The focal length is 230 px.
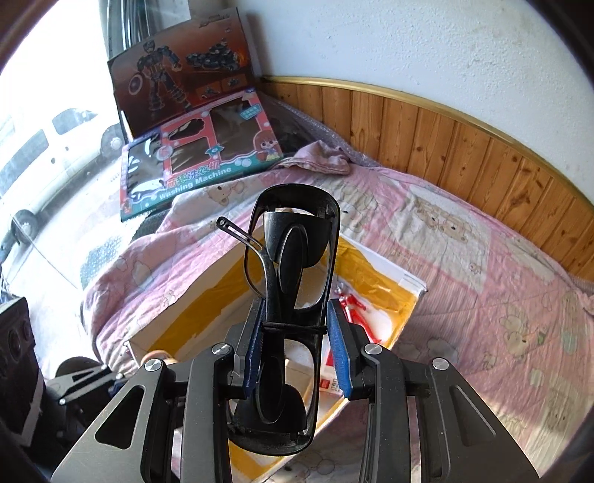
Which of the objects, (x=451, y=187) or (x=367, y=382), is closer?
(x=367, y=382)

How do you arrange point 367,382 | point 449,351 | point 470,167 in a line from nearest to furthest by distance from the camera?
point 367,382 → point 449,351 → point 470,167

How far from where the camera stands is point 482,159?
1.198 feet

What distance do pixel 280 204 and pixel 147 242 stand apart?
0.436 meters

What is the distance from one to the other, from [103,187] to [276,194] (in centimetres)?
421.6

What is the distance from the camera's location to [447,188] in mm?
487

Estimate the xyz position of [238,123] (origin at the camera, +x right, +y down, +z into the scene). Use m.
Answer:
(-0.158, -0.349, 0.570)

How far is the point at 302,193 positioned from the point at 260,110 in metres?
0.581

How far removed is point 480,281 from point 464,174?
0.862 feet

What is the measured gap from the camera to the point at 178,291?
0.398 metres

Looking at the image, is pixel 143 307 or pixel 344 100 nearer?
pixel 143 307

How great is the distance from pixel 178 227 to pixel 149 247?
92 mm

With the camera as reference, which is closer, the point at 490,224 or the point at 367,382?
the point at 367,382

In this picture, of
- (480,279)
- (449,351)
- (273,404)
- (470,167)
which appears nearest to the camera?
(273,404)

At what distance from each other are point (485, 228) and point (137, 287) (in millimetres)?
829

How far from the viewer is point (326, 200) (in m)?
0.124

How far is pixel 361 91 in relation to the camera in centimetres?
46.8

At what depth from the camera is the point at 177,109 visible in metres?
0.566

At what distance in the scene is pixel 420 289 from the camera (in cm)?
24.1

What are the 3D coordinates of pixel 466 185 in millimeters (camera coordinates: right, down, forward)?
(431, -152, 439)

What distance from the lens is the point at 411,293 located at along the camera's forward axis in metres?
0.258

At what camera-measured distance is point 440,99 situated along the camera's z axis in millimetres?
356

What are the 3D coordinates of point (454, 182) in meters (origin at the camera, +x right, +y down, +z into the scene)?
(0.406, -0.161, 0.462)
